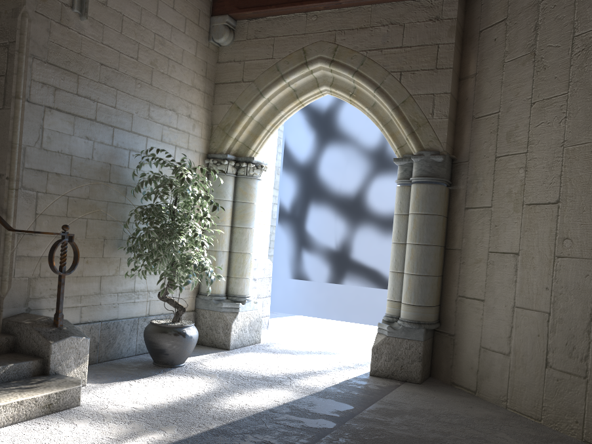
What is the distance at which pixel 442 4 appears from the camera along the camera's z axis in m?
4.52

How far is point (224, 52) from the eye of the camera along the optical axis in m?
5.33

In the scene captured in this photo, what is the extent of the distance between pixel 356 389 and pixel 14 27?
320 centimetres

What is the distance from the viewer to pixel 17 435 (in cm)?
259

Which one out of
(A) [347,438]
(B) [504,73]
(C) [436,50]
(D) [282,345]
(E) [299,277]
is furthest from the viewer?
(E) [299,277]

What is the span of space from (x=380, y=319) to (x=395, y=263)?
250 inches

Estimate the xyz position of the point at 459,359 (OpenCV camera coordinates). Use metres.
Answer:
(1.23, 1.03, 4.34)

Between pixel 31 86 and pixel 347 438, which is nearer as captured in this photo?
pixel 347 438

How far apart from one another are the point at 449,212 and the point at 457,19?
1460 millimetres

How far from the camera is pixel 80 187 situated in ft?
13.0

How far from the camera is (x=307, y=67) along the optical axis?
497 centimetres

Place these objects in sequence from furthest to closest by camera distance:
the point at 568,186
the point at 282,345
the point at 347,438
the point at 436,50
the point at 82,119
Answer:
the point at 282,345
the point at 436,50
the point at 82,119
the point at 568,186
the point at 347,438

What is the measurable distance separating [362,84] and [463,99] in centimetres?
80

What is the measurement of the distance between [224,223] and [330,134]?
2.20m

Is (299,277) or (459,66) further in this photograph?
(299,277)

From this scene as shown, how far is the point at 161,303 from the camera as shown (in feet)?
15.8

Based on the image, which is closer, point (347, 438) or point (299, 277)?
point (347, 438)

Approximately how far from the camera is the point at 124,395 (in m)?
3.37

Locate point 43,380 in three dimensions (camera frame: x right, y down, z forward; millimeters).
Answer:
(-1394, 872, 3140)

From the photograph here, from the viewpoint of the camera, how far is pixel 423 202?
14.5 feet

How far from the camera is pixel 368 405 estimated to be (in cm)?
362

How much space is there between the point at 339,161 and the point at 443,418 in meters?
3.84

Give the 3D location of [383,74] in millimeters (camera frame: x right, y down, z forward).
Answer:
(693, -1163, 4675)
